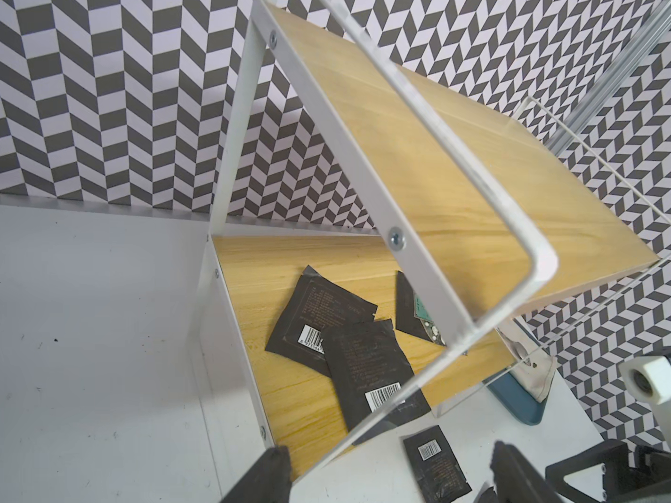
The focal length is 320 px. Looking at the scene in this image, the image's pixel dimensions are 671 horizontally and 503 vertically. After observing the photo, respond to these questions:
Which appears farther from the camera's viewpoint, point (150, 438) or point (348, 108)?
point (150, 438)

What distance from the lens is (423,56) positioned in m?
0.492

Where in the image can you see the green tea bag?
[417,318]

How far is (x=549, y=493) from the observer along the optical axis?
6.5cm

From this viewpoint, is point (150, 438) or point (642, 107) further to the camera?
point (642, 107)

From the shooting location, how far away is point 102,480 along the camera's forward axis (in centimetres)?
29.4

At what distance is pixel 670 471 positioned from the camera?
0.201m

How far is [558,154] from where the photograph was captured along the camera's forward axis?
73.3 cm

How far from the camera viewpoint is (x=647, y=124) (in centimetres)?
59.3

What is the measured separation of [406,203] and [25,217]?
20.24 inches

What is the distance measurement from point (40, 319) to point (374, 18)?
0.512 metres

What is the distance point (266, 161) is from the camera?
539mm

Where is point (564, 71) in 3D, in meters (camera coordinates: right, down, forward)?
(0.458, -0.337, 0.602)

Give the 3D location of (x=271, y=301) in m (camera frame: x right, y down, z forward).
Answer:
(-0.052, 0.041, 0.272)

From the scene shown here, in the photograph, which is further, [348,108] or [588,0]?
[588,0]

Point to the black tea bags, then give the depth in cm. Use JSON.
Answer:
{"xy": [364, 366], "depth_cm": 26.0}

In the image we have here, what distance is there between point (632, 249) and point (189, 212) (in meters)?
0.569

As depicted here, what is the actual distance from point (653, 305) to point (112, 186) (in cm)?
98.6

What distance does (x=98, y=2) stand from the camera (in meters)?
0.350
